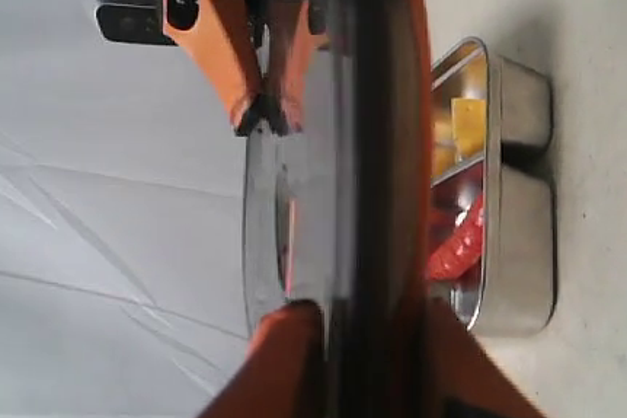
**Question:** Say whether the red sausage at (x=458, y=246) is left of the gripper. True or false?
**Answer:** False.

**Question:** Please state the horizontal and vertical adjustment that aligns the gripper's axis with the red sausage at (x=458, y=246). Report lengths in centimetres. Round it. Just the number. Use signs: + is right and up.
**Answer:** +7, -17

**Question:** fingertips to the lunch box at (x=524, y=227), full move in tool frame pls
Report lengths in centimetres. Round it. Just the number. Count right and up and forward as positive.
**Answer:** +10, -12, +31

